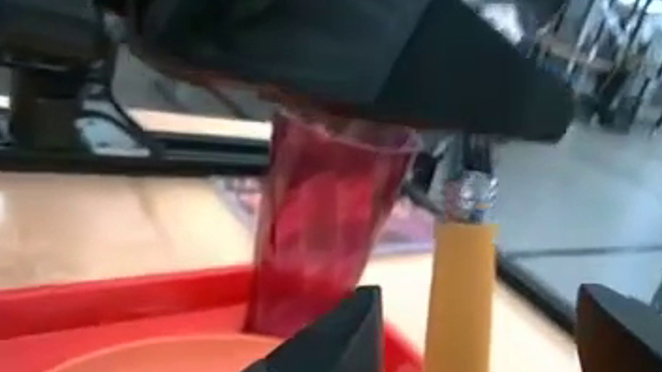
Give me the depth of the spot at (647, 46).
Somewhere near 494.7 centimetres.
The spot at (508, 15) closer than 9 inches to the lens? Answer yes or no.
yes
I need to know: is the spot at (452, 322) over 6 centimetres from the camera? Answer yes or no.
yes
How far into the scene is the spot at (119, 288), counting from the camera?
Estimated at 38.5 centimetres.
